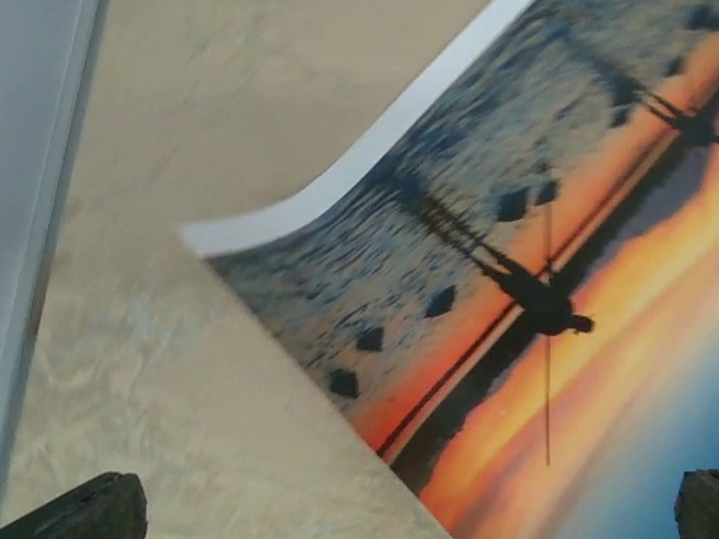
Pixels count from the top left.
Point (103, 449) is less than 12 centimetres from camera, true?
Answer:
No.
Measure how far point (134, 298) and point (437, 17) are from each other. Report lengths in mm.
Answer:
They're about 211 millimetres apart.
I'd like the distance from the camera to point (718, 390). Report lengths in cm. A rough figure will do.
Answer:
Roughly 24 centimetres.
